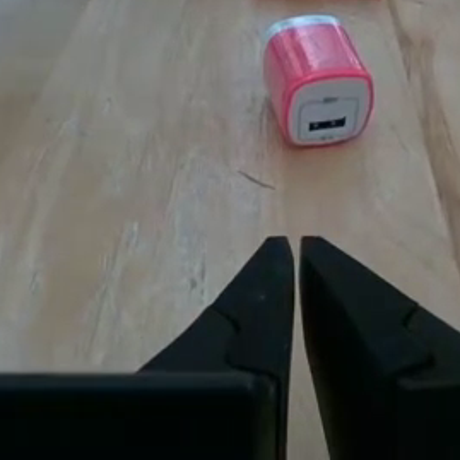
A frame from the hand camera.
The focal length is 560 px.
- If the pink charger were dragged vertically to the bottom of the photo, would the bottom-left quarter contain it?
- No.
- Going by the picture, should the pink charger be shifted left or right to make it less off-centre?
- Left.
